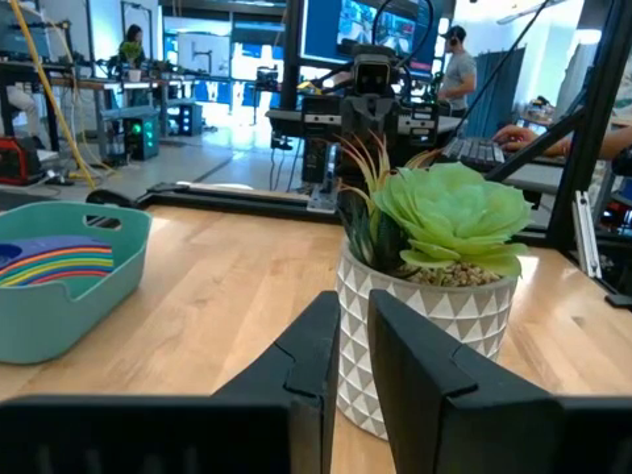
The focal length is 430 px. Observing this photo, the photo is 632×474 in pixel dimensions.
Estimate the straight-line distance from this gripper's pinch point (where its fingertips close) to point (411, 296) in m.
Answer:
0.161

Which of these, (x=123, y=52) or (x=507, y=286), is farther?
(x=123, y=52)

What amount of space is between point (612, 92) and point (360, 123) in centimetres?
42.5

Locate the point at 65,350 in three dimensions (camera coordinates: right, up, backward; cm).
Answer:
(-21.1, -9.6, -35.6)

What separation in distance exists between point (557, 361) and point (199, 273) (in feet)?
1.325

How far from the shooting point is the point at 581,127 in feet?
2.193

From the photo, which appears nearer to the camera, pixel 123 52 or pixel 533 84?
pixel 123 52

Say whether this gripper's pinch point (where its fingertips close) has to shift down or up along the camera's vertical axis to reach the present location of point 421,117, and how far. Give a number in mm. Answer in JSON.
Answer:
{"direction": "up", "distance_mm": 187}

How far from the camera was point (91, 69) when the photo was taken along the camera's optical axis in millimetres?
4204

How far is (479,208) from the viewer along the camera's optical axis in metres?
0.261

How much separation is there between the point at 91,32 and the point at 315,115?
428.0 centimetres

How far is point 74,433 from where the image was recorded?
0.035m

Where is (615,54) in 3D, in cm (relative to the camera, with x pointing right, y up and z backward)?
(44.7, 27.2, -63.4)

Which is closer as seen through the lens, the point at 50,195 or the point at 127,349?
the point at 127,349

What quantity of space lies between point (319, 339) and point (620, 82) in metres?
0.782

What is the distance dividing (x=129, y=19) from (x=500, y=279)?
17.342ft

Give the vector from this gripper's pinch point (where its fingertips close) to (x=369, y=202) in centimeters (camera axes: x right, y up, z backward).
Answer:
(2.7, 4.4, -18.7)

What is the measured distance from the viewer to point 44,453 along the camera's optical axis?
0.036m

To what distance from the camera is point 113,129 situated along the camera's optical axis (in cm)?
444.0

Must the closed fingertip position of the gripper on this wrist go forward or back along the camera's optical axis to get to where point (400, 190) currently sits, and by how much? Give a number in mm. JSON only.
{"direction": "forward", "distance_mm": 157}

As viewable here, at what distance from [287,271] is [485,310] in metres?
0.320

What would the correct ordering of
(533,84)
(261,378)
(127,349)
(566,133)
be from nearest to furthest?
1. (261,378)
2. (127,349)
3. (566,133)
4. (533,84)

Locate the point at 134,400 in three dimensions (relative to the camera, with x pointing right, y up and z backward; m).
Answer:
(-0.015, -0.014, -0.036)

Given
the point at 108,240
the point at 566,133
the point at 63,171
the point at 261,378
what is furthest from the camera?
the point at 63,171

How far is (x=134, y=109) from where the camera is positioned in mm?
4569

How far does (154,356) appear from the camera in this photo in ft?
1.209

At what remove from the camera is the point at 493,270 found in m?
0.245
